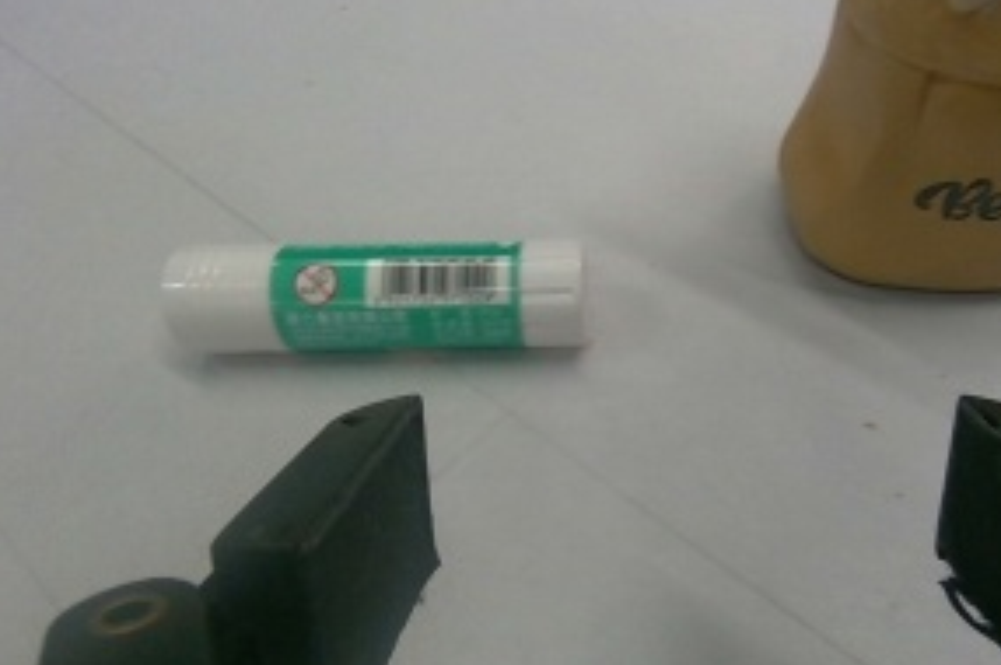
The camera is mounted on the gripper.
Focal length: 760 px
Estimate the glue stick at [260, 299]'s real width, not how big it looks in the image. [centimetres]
Approximately 2.3 centimetres
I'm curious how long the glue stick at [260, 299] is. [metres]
Approximately 0.095 metres
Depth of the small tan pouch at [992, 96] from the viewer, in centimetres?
Approximately 15.3 centimetres
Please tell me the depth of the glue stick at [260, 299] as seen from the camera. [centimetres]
Approximately 17.2 centimetres
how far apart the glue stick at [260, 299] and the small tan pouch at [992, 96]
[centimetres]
Approximately 16.2 centimetres
